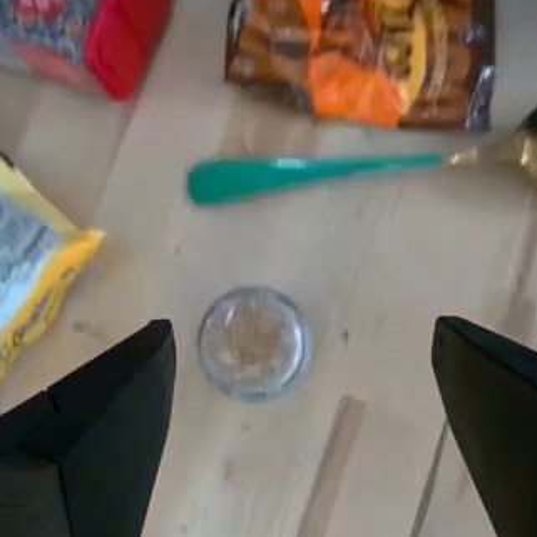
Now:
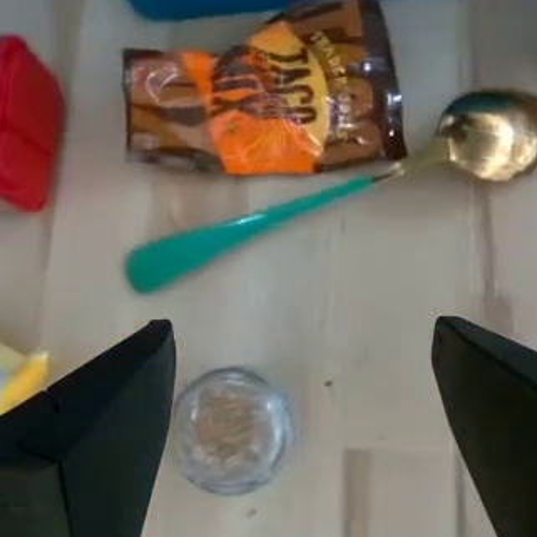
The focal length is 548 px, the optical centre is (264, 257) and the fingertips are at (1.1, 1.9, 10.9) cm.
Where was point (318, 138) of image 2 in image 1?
[408, 96]
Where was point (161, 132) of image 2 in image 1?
[262, 59]
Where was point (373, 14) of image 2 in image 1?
out of view
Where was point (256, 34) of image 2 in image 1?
out of view
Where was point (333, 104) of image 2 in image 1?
[430, 65]
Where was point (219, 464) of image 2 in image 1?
[239, 368]
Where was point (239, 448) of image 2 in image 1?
[260, 360]
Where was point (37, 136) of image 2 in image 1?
[141, 28]
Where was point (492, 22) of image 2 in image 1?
out of view
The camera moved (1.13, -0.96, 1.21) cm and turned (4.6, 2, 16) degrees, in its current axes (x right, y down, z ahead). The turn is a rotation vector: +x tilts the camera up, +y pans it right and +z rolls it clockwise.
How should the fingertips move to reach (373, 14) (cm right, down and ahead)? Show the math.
Match in image 1: out of view, so can't triangulate
Depth: about 24.0 cm
Right of the camera = (x - centre x) * depth / focal length = (373 - 264) * 24.0 / 548 = 4.8 cm
Down from the camera = (y - centre y) * depth / focal length = (14 - 257) * 24.0 / 548 = -10.6 cm
Offset = (right, down, depth) - fingertips = (4.8, -10.6, 24.0) - (1.1, 1.9, 10.9) = (3.7, -12.5, 13.1) cm
If I closed now, would that point be between the fingertips? no
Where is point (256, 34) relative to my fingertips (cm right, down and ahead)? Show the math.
Match in image 1: out of view, so can't triangulate
Depth: about 23.4 cm
Right of the camera = (x - centre x) * depth / focal length = (256 - 264) * 23.4 / 548 = -0.3 cm
Down from the camera = (y - centre y) * depth / focal length = (34 - 257) * 23.4 / 548 = -9.5 cm
Offset = (right, down, depth) - fingertips = (-0.3, -9.5, 23.4) - (1.1, 1.9, 10.9) = (-1.4, -11.4, 12.5) cm
If I closed now, would that point be between the fingertips? no
